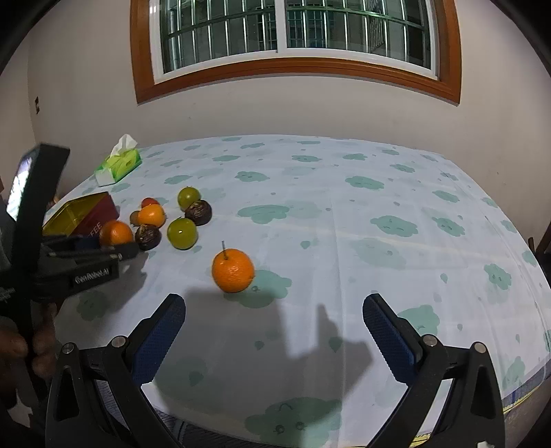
### depth from camera for point <375, 172>
A rough figure will do. Spell it out.
thirty-eight centimetres

### Nearer to camera: point <310, 185>, or point <131, 162>?
point <310, 185>

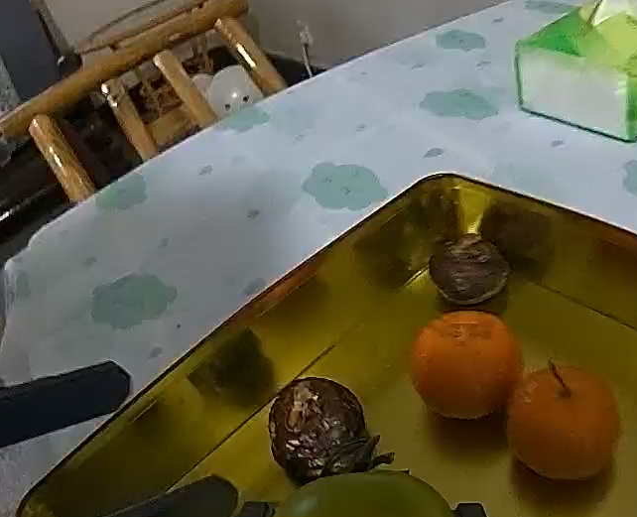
### depth from camera for point <505, 121>
A rough figure will do. Spell it out.
forty centimetres

### Nearer to camera: point <213, 305>, or point <183, 427>?
point <183, 427>

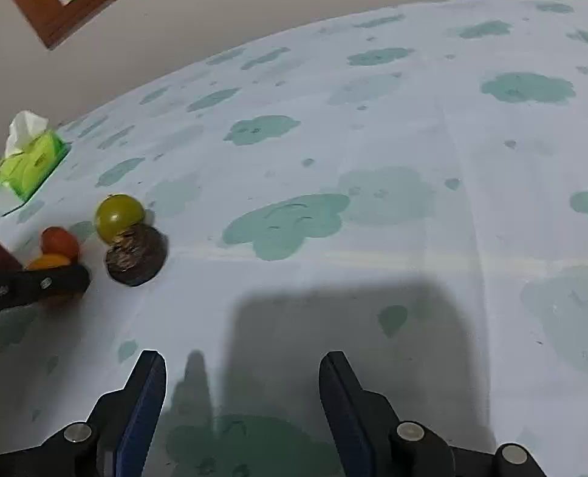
### depth from camera for point <430, 175>
A rough figure will do. Spell it out.
eighteen centimetres

### Nearer to camera: point <97, 118>, or point <26, 432>?
point <26, 432>

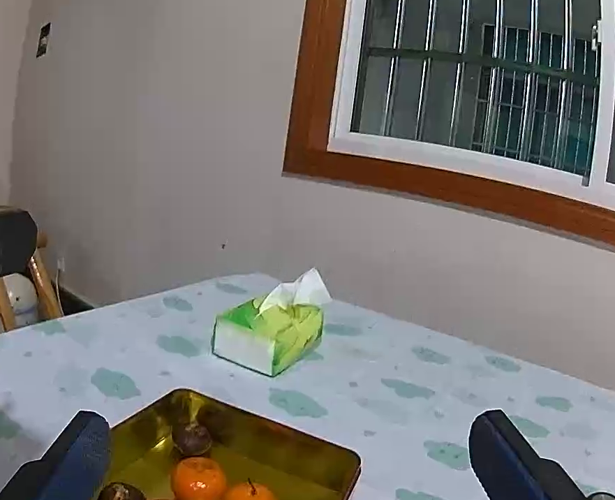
### depth from camera for point <562, 141>
A rough figure will do. Spell it out.
ninety centimetres

### Nearer to camera: point <92, 318>, or point <103, 373>?
point <103, 373>

